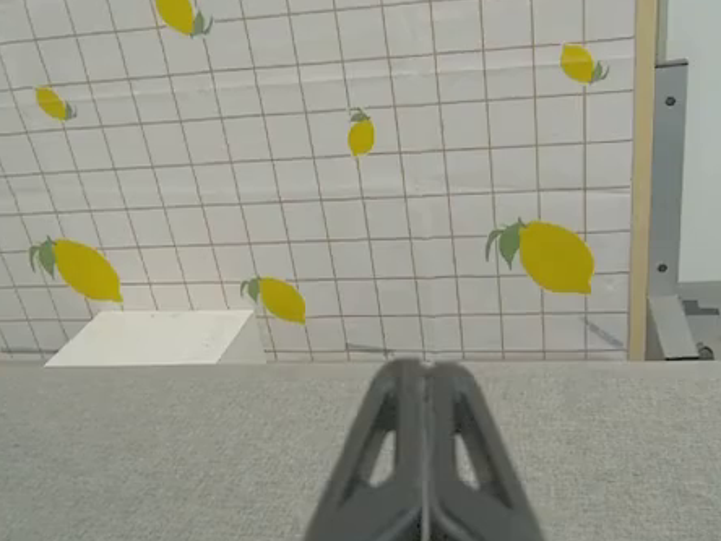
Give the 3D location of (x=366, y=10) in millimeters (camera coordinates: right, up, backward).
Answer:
(7, 262, -821)

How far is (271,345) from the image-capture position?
1028mm

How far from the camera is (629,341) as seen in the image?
90.2 centimetres

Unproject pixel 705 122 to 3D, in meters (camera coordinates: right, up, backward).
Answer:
(0.417, 0.177, -0.951)

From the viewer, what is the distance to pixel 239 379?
0.445m

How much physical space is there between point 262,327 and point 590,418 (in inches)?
27.73

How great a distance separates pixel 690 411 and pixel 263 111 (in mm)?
646

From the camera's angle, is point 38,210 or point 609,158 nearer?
point 609,158

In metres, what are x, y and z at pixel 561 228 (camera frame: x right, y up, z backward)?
(0.220, 0.045, -0.867)

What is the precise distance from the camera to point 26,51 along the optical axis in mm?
928

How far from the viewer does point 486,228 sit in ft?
2.917

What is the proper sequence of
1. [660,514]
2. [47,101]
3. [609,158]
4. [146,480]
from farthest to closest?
[47,101] > [609,158] > [146,480] > [660,514]

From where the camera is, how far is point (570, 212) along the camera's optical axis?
0.856 m

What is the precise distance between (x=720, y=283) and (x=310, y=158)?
565 mm

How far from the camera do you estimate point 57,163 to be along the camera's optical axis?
0.983 meters

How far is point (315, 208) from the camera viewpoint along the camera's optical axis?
93.0cm

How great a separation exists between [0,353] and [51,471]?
2.855ft

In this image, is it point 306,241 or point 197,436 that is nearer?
point 197,436

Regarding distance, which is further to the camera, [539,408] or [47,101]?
[47,101]

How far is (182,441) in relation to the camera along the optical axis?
38.0 cm

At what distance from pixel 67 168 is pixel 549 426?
31.19 inches

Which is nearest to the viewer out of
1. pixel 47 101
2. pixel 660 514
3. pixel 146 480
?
pixel 660 514

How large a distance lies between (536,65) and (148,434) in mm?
575
